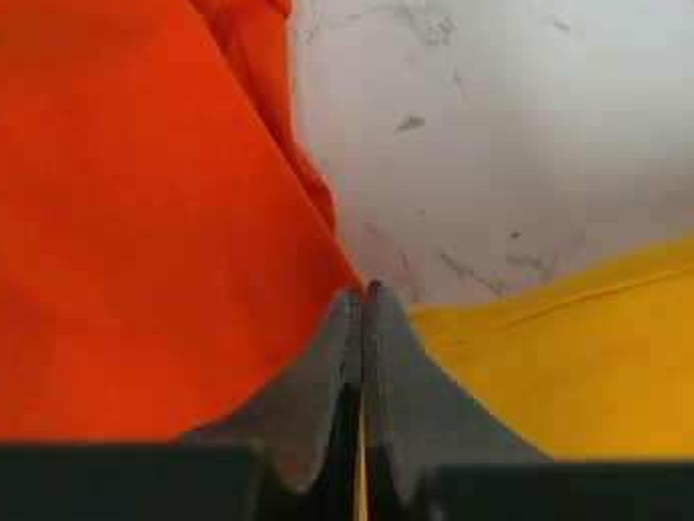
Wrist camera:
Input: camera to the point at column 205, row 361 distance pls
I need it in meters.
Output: The depth is 0.27 m.
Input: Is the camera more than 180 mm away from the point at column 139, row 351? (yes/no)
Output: Yes
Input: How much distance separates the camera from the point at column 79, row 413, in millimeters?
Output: Approximately 257 mm.
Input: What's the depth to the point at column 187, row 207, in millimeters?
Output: Looks like 261 mm.
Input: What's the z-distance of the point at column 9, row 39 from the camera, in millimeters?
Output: Around 264 mm.
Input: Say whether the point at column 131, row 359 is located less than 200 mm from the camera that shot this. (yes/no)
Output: No
